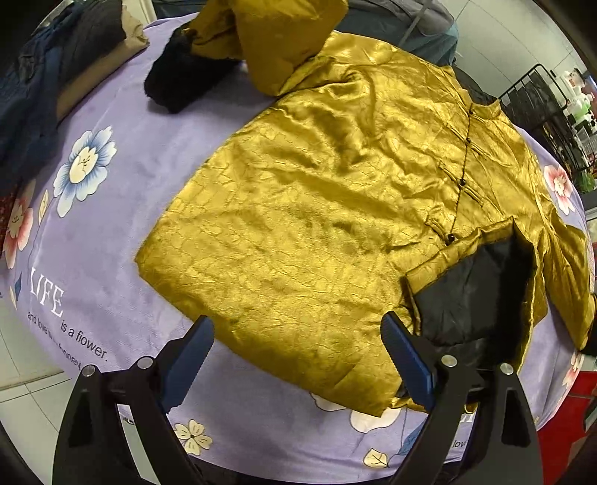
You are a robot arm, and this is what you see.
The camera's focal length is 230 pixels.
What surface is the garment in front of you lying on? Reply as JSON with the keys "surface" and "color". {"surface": "flower-patterned cloth", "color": "purple"}
Using depth, how far is the black fur cuff at [183, 82] from the purple flowered blanket at [111, 208]? A rough figure will do. 171 mm or so.
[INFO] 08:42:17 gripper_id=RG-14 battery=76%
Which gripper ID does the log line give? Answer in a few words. RG-14
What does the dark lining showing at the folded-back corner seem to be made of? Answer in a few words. Smooth black fabric
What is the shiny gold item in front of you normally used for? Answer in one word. Wearing
Pixel [472, 212] or the black fur cuff at [183, 82]: which one is farther away from the camera? Pixel [472, 212], I'd say.
